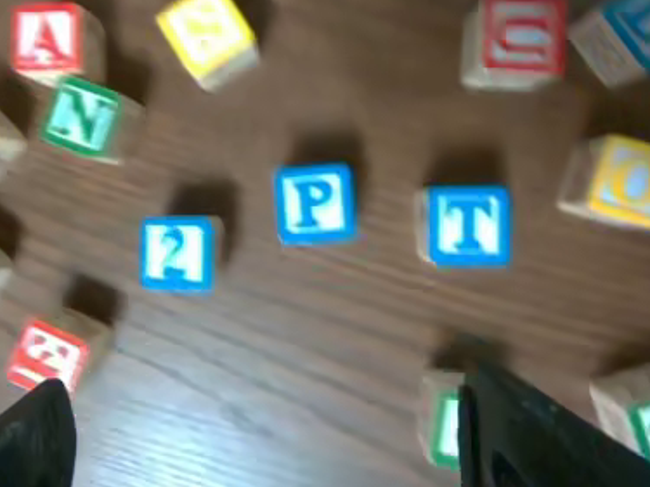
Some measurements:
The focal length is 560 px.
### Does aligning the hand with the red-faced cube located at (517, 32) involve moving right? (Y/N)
Y

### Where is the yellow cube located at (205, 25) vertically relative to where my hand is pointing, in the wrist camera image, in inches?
2 in up

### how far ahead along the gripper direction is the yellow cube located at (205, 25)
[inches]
7 in

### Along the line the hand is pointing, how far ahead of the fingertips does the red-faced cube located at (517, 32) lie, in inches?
6 in

